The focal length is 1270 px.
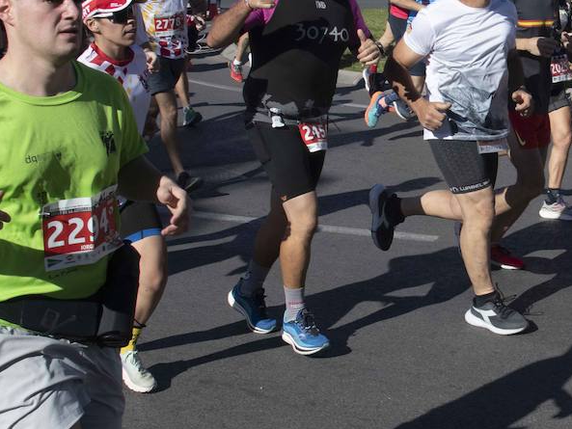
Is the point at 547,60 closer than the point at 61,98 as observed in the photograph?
No

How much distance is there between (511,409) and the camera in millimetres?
5581

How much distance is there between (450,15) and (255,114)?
1187 millimetres

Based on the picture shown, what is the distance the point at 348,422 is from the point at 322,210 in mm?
4330

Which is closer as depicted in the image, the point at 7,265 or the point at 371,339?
the point at 7,265

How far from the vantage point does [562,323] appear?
685cm

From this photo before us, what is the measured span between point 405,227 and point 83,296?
5829 millimetres

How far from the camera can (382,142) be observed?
12.6 m

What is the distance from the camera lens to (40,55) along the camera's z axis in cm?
331

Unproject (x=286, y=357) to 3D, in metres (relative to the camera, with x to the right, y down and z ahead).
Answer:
(0.00, 0.72, 6.37)

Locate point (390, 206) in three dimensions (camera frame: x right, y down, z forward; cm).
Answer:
(61, -4, 750)

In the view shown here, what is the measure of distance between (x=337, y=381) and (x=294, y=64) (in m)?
1.64

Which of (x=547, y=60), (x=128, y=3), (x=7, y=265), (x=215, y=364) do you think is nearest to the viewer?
(x=7, y=265)

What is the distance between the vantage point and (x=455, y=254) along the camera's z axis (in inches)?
328

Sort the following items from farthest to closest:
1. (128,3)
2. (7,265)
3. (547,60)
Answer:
(547,60)
(128,3)
(7,265)

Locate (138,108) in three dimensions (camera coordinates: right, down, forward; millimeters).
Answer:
(-720, -517, 6241)

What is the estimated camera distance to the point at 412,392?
581 centimetres

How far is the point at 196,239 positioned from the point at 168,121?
1724 mm

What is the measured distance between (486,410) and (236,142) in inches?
300

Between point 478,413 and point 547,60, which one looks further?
point 547,60

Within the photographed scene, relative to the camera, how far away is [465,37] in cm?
682

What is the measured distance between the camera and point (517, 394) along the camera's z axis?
18.9ft

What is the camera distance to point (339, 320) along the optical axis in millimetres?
6968
